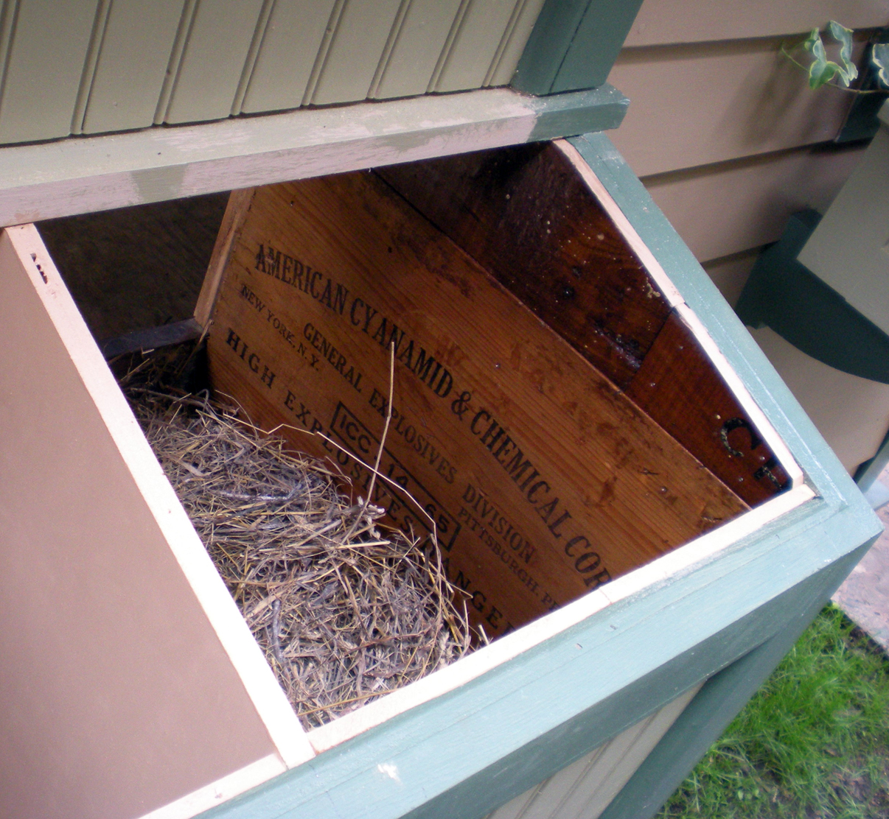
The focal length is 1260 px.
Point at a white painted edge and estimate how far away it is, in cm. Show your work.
Pixel: (162, 500)
Opposite edges: (20, 229), (300, 762)
Span in the image = √((300 − 20)² + (762 − 229)²) = 602 px
Real span ≈ 33.5 cm
Depth = focal length × real span ÷ span in the image = 1260 × 33.5 ÷ 602 = 70.1 cm
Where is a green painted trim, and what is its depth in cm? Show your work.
Pixel: (722, 325)
Opposite edges: (587, 137), (864, 517)
Span in the image = √((864 − 587)² + (517 − 137)²) = 470 px
Real span ≈ 33.3 cm
Depth = focal length × real span ÷ span in the image = 1260 × 33.3 ÷ 470 = 89.3 cm
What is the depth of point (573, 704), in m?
0.706
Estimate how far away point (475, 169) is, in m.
0.971
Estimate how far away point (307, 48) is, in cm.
74.8
